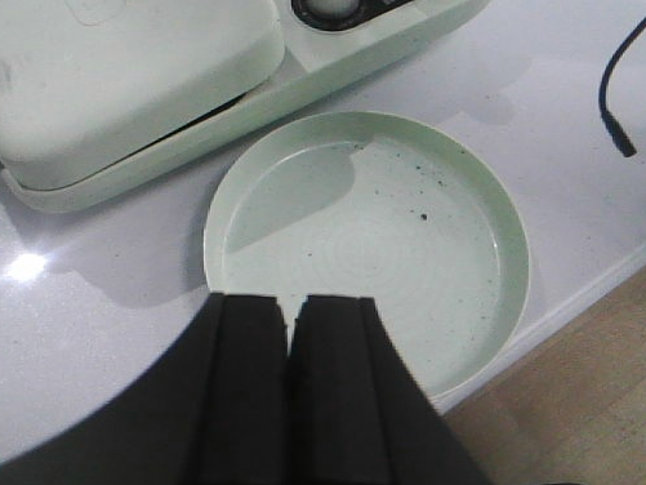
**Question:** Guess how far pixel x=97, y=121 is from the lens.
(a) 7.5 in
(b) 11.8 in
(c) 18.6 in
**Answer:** b

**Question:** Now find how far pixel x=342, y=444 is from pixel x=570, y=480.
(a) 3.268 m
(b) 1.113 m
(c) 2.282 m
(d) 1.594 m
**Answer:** b

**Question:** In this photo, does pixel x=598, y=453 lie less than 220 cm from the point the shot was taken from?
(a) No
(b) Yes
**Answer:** b

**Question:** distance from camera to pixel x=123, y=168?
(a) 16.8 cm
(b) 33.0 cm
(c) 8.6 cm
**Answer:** b

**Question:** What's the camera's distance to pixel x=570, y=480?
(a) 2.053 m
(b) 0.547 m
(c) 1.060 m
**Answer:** c

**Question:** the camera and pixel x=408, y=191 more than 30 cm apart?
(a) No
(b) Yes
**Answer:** b

